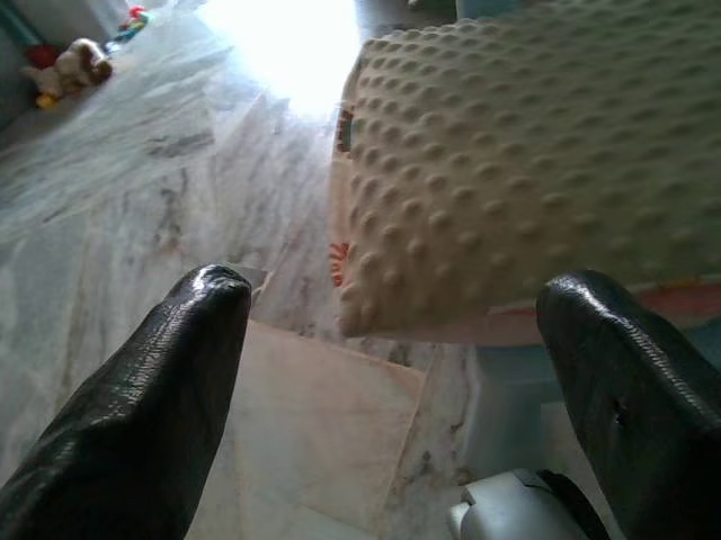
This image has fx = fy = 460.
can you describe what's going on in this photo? two dark gripper fingers reach in from the bottom corners over a shiny, marble-look floor. a big bumpy, padded-looking item fills the upper right, with a white rounded object below it near the bottom edge. some toys are lying in the far top left corner, and bright light reflects off the floor.
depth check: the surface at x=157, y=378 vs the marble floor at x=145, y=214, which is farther The marble floor at x=145, y=214.
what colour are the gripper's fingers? they're black.
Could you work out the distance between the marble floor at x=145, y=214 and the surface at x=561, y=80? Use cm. 94.1 cm.
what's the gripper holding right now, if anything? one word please nothing
